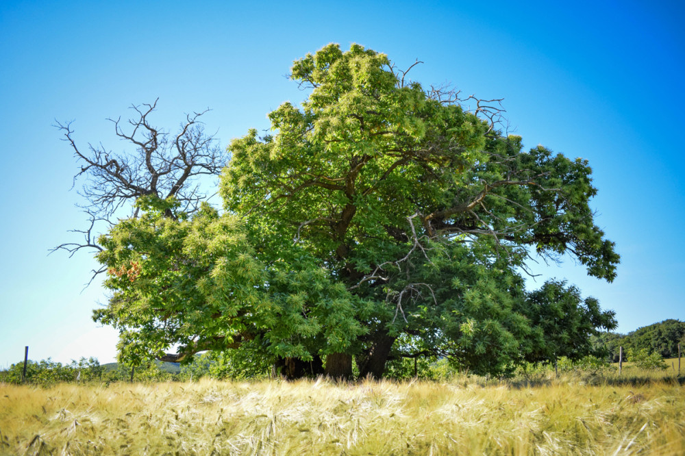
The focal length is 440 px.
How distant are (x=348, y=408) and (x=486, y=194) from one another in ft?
36.6

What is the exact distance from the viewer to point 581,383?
8211mm

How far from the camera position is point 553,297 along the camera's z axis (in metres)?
13.3

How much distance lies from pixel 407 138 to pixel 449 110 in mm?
1394

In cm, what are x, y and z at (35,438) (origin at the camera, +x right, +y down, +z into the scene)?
(-292, 200, 420)

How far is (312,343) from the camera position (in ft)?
37.8

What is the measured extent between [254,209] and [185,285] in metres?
4.09

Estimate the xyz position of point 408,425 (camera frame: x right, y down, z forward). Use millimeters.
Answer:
(745, 2227, 4973)

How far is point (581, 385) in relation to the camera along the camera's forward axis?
789 cm

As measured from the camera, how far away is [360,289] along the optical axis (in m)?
13.3

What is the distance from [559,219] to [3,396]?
640 inches

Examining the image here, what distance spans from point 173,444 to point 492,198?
41.4 ft

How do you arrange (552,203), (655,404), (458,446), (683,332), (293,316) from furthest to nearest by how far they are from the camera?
(683,332)
(552,203)
(293,316)
(655,404)
(458,446)

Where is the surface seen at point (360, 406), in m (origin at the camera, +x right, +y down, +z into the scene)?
(0.22, 2.17, 5.36)

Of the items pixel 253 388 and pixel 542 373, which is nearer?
pixel 253 388

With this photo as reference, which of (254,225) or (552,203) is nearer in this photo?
(254,225)

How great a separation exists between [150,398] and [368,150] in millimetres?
7542

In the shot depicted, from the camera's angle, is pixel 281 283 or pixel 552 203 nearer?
pixel 281 283

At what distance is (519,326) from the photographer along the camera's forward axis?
11.3 metres

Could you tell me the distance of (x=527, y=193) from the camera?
15938mm

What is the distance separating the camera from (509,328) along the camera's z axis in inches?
458

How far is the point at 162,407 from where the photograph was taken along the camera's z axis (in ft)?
16.5

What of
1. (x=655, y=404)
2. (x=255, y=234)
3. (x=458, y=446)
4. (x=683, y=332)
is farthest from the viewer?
(x=683, y=332)
